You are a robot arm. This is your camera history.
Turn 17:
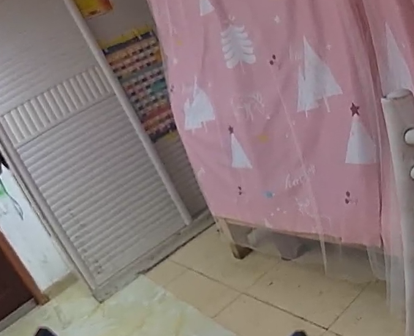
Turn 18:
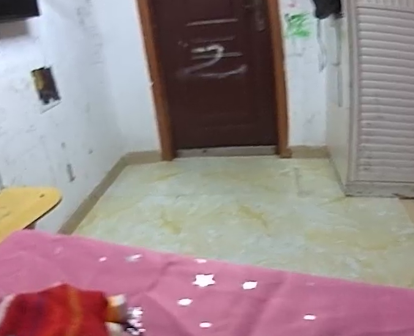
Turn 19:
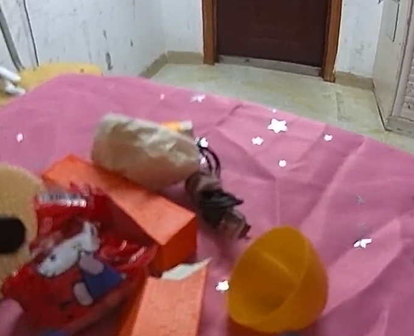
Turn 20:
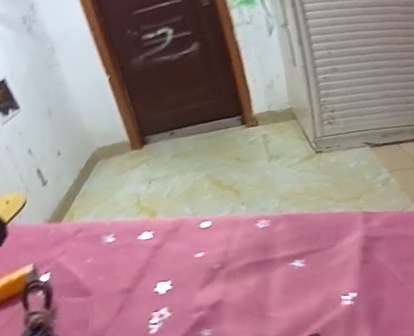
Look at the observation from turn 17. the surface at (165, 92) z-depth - 2.4 metres
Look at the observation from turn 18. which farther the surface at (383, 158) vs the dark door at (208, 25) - the dark door at (208, 25)
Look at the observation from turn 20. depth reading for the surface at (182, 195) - 2.0 metres
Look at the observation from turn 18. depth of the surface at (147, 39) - 2.4 metres
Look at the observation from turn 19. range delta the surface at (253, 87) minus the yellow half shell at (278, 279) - 2.2 metres
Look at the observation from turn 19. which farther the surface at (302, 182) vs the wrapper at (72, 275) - the surface at (302, 182)
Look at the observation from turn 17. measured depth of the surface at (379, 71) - 0.9 metres
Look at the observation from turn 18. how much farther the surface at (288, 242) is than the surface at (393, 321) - 1.4 metres
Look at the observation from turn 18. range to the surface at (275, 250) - 1.6 metres
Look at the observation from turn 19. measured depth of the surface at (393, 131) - 1.9 metres
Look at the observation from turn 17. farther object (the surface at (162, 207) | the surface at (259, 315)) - the surface at (162, 207)
